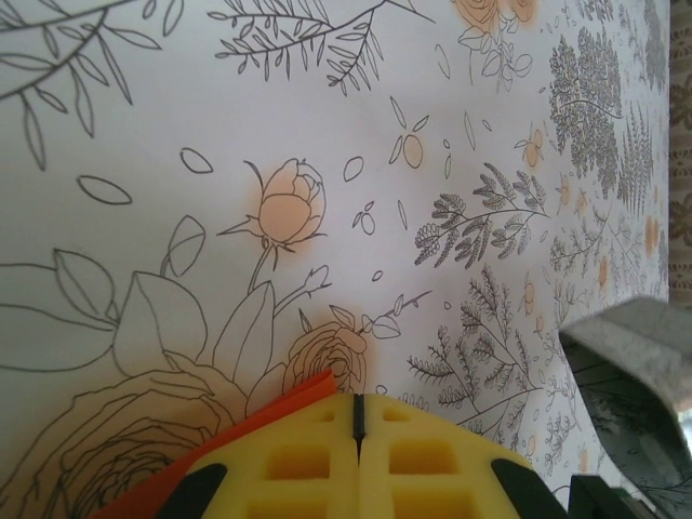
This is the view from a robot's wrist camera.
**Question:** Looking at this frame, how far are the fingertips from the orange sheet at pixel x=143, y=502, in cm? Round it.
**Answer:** Looks like 4 centimetres.

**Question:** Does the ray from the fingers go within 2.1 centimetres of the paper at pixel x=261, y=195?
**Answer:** no

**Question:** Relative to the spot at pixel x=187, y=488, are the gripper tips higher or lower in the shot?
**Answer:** In the shot, the gripper tips appear higher than the spot at pixel x=187, y=488.

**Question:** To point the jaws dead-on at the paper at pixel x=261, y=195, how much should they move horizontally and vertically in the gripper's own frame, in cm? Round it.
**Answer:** The gripper should go 2 centimetres to the left and 5 centimetres up.

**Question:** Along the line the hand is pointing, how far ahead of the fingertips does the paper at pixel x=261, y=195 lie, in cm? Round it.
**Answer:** Close to 1 centimetre.

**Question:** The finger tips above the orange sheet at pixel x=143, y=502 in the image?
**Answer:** Yes.

